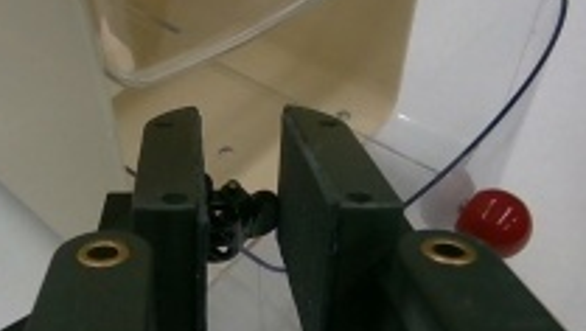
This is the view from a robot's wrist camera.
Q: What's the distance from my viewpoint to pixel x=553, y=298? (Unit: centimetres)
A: About 20.6 centimetres.
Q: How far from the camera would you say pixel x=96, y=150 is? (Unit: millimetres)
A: Looks like 128 millimetres.
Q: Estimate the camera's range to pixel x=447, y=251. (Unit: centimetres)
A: 8.1 centimetres, roughly.
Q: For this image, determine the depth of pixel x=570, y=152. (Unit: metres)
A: It's about 0.252 metres away.
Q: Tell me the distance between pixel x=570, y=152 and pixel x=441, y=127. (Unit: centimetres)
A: Straight line: 5.9 centimetres.
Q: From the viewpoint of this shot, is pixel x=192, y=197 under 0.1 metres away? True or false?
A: true
